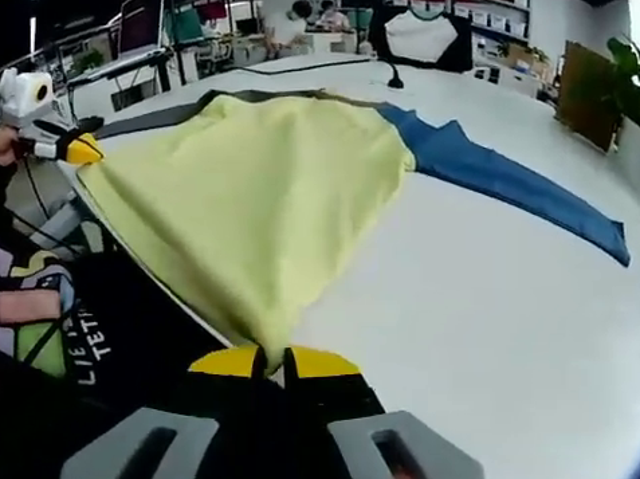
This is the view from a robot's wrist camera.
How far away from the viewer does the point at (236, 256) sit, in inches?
6.7 in
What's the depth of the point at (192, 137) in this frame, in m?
0.313 m
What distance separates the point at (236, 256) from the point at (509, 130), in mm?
506 mm
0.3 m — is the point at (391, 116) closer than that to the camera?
No
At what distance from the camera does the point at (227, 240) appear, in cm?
18.0 cm
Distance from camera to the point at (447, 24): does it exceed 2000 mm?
No
